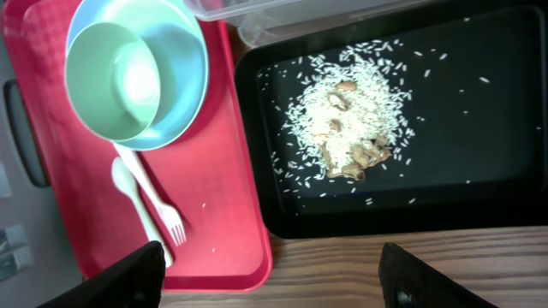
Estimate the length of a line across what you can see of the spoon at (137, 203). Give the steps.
Actual span ~ 14.9 cm
Edges: (113, 163), (172, 260)
Apparent span = sqrt((172 - 113)**2 + (260 - 163)**2) = 114 px
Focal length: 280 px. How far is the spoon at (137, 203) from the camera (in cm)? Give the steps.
Depth = focal length * actual span / apparent span = 280 * 14.9 / 114 = 36.6 cm
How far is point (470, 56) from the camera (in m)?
0.239
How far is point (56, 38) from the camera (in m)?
0.348
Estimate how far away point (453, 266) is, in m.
0.280
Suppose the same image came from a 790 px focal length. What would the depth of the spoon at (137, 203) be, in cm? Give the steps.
Depth = focal length * actual span / apparent span = 790 * 14.9 / 114 = 103.3 cm
